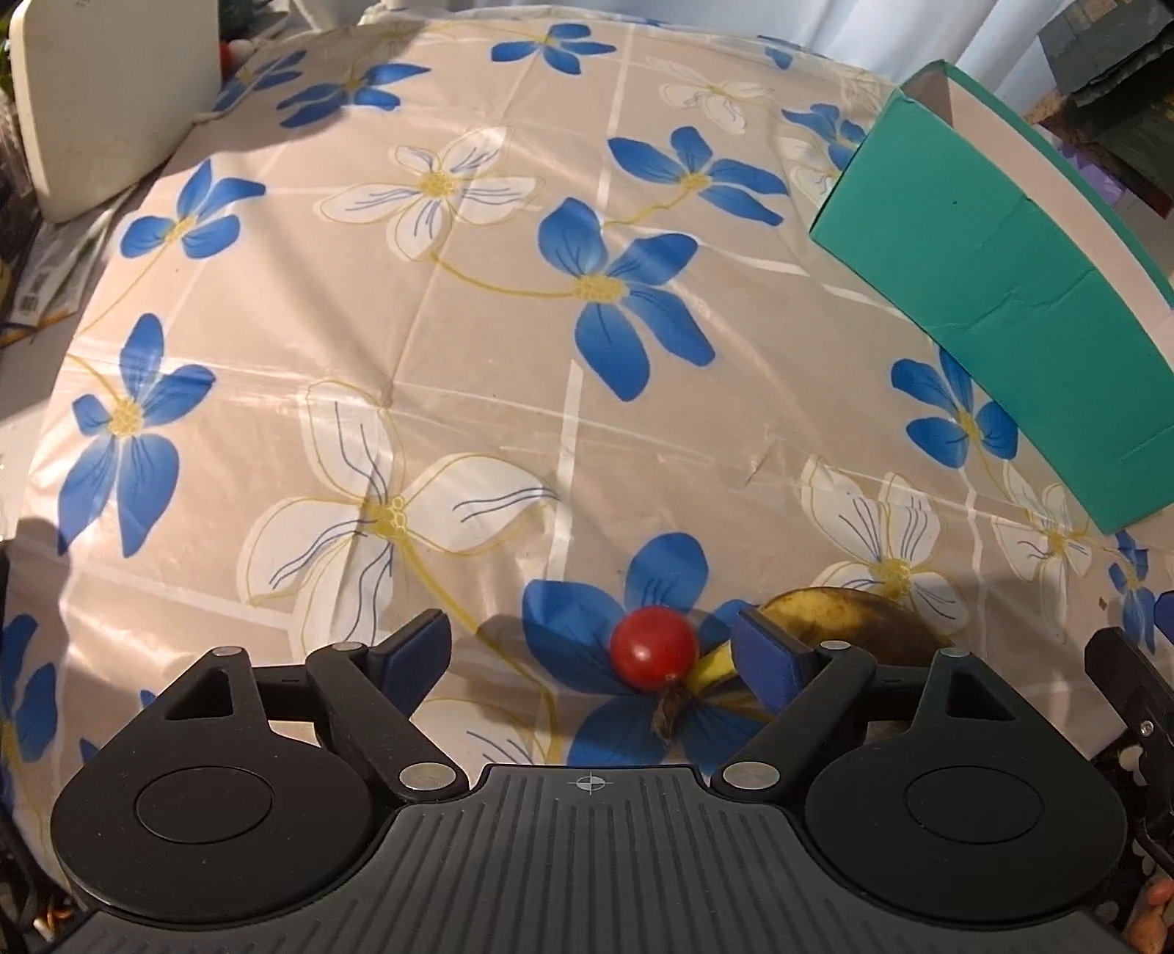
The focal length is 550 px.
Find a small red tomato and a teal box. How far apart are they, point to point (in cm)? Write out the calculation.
Small red tomato: at (654, 647), depth ~ 15.8 cm
Teal box: at (955, 210), depth ~ 19.7 cm
Difference across the image ~ 24.1 cm
Depth difference = 19.7 - 15.8 = 3.9 cm
Total distance = sqrt(difference across the image**2 + depth difference**2) = sqrt(24.1**2 + 3.9**2) = 24.4 cm
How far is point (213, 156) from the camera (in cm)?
23.9
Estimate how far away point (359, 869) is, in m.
0.044
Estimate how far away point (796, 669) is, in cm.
10.3
